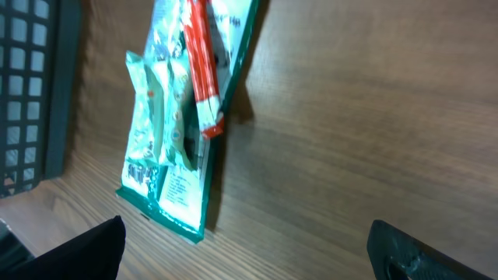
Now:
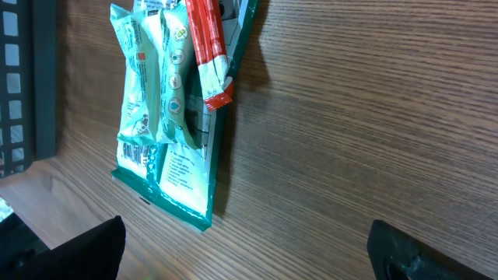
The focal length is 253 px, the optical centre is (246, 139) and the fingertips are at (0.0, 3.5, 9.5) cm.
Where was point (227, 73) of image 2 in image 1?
[219, 109]
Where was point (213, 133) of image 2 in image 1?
[207, 158]
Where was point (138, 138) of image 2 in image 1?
[143, 161]
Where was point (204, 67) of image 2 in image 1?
[201, 104]
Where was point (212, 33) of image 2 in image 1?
[208, 78]
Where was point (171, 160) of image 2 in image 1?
[170, 180]
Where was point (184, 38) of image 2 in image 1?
[186, 81]
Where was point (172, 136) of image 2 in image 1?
[172, 159]
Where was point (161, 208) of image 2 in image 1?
[159, 223]
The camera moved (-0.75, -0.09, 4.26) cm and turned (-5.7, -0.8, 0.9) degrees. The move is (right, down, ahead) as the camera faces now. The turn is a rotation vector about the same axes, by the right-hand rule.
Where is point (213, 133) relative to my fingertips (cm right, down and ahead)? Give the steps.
In image 1: (207, 158)
Lens distortion: small
Corrected for the turn = (207, 158) rotated by (5.7, 0.8, -0.9) degrees = (211, 133)
Disparity in x = 211 - 213 = -2 px, too small to triangulate
Estimated depth ≈ 20.9 cm
Right of the camera = (x - centre x) * depth / focal length = (213 - 246) * 20.9 / 253 = -2.7 cm
Down from the camera = (y - centre y) * depth / focal length = (133 - 139) * 20.9 / 253 = -0.5 cm
Offset = (right, down, depth) - fingertips = (-2.7, -0.5, 20.9) - (0.0, 3.5, 9.5) = (-2.7, -4.0, 11.4) cm
Would the fingertips close on that exact spot? no
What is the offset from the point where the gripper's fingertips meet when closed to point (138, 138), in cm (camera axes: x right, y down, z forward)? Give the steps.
In image 1: (143, 161)
Lens distortion: small, but the point shifts too little to triangulate reliably
Estimated depth ≈ 22.4 cm
Right of the camera = (x - centre x) * depth / focal length = (138 - 246) * 22.4 / 253 = -9.6 cm
Down from the camera = (y - centre y) * depth / focal length = (138 - 139) * 22.4 / 253 = -0.1 cm
Offset = (right, down, depth) - fingertips = (-9.6, -0.1, 22.4) - (0.0, 3.5, 9.5) = (-9.6, -3.6, 12.9) cm
Would the fingertips close on that exact spot? no
